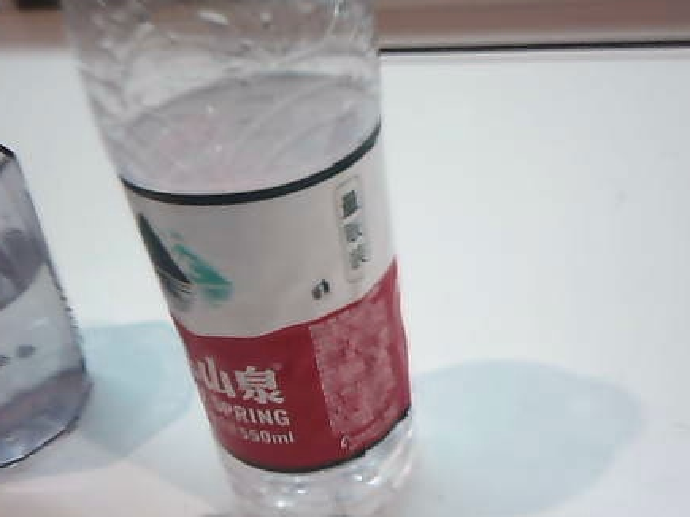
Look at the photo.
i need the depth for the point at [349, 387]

7.4 in, roughly.

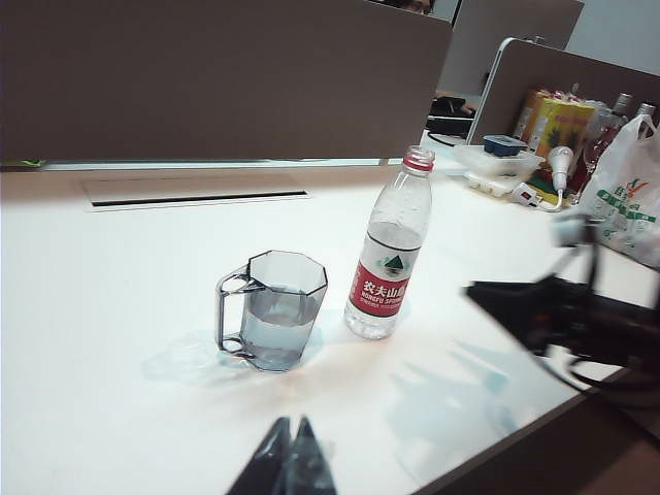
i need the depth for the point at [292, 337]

18.5 in, roughly.

